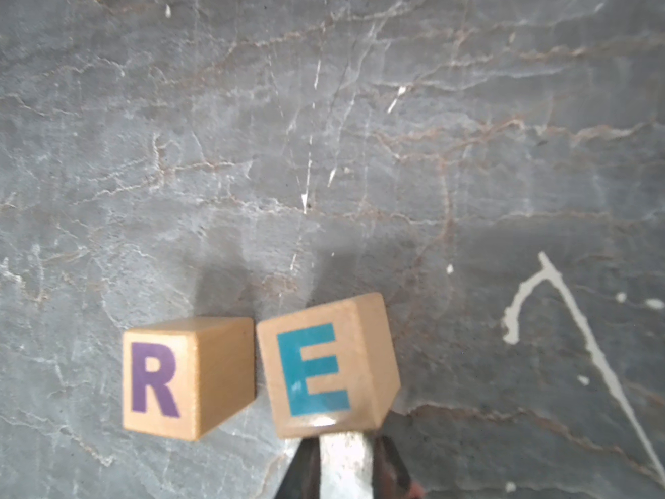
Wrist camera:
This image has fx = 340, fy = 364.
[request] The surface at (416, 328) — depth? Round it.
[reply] around 10 cm
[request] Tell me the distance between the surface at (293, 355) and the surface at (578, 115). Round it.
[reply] around 10 cm
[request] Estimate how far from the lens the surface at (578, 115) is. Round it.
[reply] around 9 cm
